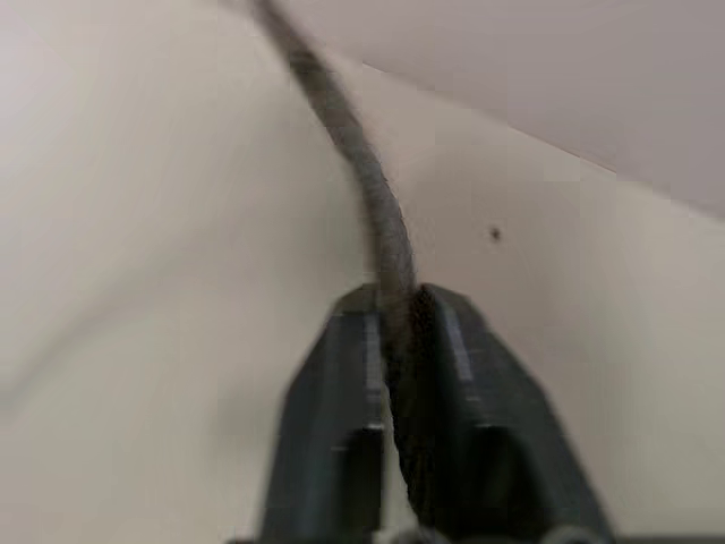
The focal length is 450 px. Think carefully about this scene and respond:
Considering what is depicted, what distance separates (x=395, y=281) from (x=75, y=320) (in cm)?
9.1

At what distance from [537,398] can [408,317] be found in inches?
1.03

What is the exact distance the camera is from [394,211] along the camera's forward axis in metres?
0.09

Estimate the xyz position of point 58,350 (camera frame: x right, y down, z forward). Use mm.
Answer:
(-79, 22, 116)

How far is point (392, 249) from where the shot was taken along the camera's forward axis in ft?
0.28

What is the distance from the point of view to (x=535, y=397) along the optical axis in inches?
2.61

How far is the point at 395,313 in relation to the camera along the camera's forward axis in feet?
0.27

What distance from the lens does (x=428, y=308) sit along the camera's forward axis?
81 mm

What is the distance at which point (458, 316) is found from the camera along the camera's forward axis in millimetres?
76

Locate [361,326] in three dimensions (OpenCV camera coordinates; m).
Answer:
(0.000, 0.010, 0.073)

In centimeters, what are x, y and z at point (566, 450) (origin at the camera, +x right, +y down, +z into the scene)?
(2.9, 2.6, 6.3)

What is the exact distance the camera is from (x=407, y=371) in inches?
3.13

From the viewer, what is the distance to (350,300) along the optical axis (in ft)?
0.26

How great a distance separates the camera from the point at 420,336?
0.08m
